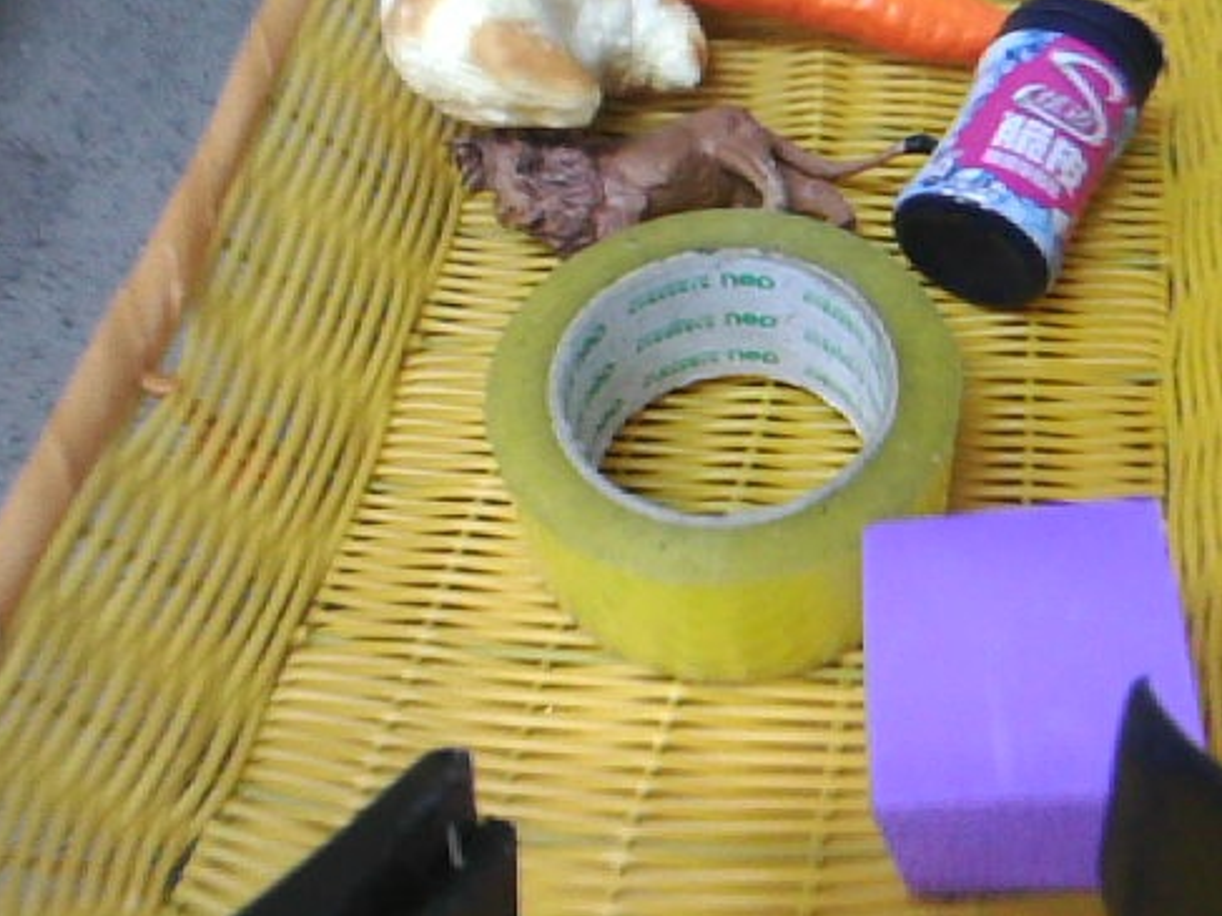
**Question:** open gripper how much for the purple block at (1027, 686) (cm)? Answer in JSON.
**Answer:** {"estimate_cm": 5.8}

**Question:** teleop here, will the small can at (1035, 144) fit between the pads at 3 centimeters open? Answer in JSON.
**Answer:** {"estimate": false}

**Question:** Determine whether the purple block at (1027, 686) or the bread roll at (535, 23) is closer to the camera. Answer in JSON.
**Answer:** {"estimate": "purple block"}

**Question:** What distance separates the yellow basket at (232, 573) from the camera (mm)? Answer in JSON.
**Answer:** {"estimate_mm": 296}

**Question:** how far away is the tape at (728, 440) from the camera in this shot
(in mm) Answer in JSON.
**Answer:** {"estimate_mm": 339}

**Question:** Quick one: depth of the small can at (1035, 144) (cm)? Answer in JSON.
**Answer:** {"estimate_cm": 32.8}

